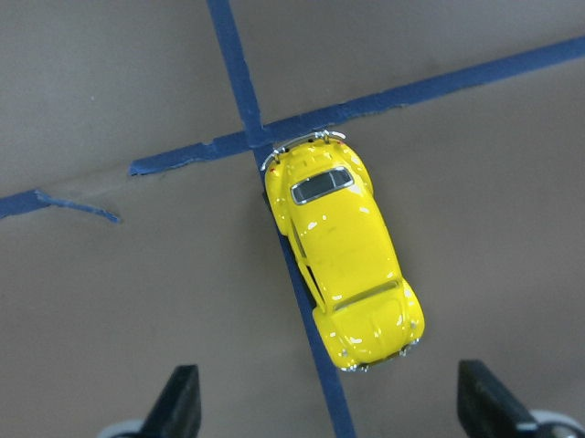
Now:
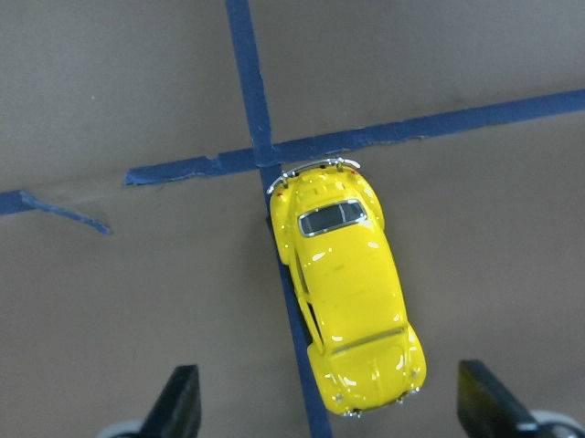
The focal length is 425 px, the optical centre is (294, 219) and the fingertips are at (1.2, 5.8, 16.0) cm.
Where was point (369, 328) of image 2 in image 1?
[365, 284]
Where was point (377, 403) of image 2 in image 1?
[381, 357]
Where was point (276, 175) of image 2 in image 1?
[268, 153]
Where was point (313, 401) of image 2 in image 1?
[323, 359]
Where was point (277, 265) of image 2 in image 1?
[277, 238]
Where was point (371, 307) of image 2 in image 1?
[365, 263]
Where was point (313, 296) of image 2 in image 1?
[310, 258]
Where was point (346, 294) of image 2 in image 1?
[340, 254]
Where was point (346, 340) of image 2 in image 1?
[345, 297]
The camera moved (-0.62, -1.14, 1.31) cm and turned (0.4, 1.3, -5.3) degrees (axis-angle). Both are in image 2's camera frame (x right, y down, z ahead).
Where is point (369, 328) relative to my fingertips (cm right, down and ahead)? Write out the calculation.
Match in image 1: (365, 284)
Lens distortion: small
Corrected for the turn = (365, 284) rotated by (-0.4, -1.3, 5.3) degrees = (349, 293)
Disparity in y = 293 - 328 = -35 px
Pixels from centre = 293 - 219 = 74 px
Depth = (focal length * move down - pixels from centre * move ahead) / disparity = (425 * (-1.14) - 74 * 1.31) / (-35) = (-484.5 - 96.94) / (-35) = -581.44 / (-35) = 16.6 cm
Right of the camera = (x - centre x) * depth / focal length = (369 - 294) * 16.6 / 425 = 2.9 cm
Down from the camera = (y - centre y) * depth / focal length = (328 - 219) * 16.6 / 425 = 4.3 cm
From the fingertips = (right, down, depth) - fingertips = (2.9, 4.3, 16.6) - (1.2, 5.8, 16.0) = (1.7, -1.5, 0.6) cm
Between the fingers? maybe
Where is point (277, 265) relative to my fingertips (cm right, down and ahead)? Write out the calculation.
Match in image 1: (277, 238)
Lens distortion: small
Corrected for the turn = (277, 238) rotated by (-0.4, -1.3, 5.3) degrees = (266, 239)
Disparity in y = 239 - 265 = -26 px
Pixels from centre = 239 - 219 = 20 px
Depth = (focal length * move down - pixels from centre * move ahead) / disparity = (425 * (-1.14) - 20 * 1.31) / (-26) = (-484.5 - 26.2) / (-26) = -510.7 / (-26) = 19.6 cm
Right of the camera = (x - centre x) * depth / focal length = (277 - 294) * 19.6 / 425 = -0.8 cm
Down from the camera = (y - centre y) * depth / focal length = (265 - 219) * 19.6 / 425 = 2.1 cm
From the fingertips = (right, down, depth) - fingertips = (-0.8, 2.1, 19.6) - (1.2, 5.8, 16.0) = (-2.0, -3.7, 3.6) cm
Between the fingers? no
